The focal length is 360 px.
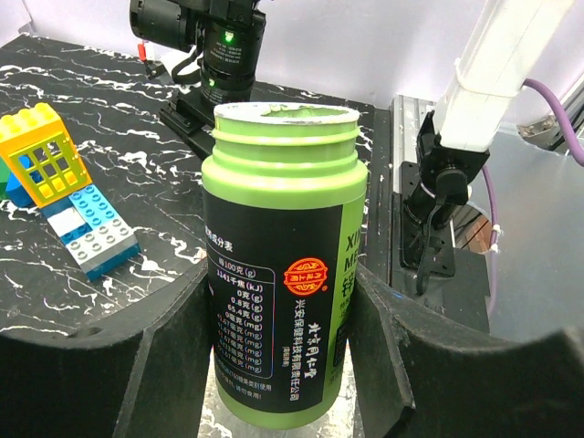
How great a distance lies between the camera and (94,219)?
15.88 inches

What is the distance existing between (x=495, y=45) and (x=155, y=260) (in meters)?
0.410

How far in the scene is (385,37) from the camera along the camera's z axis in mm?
615

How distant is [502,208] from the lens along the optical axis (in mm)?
545

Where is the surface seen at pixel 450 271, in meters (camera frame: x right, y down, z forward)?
(0.212, 0.064, 0.457)

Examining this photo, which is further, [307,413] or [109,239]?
[109,239]

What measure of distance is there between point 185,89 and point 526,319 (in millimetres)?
501

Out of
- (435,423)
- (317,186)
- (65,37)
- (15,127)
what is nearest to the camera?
(435,423)

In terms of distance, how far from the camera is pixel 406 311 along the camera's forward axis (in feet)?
0.287

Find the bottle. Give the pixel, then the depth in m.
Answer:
[278, 174], 0.087 m

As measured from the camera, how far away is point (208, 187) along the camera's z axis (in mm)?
97

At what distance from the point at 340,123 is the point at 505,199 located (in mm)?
577

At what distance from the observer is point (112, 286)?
0.400m

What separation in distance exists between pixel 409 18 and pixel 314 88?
0.200m

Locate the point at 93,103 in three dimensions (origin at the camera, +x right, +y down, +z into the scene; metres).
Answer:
(-0.318, -0.196, 0.587)

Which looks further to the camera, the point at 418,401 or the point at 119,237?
the point at 119,237

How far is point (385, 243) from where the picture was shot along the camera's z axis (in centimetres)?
48.5

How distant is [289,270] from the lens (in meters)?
0.095
